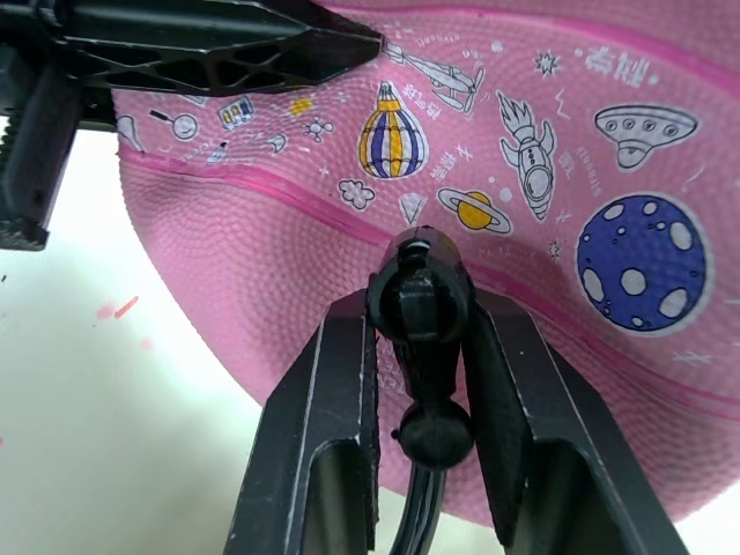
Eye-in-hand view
Question: Give the small black fitting's coordinates in the camera frame, in millimetres, with axes x right, y up, z backward.
Answer: [9, -5, -82]

Question: Give the 3D coordinates of the blue planet sticker relative to the camera origin, in millimetres, with the axis convention x right, y up, z backward.
Answer: [52, 3, -86]

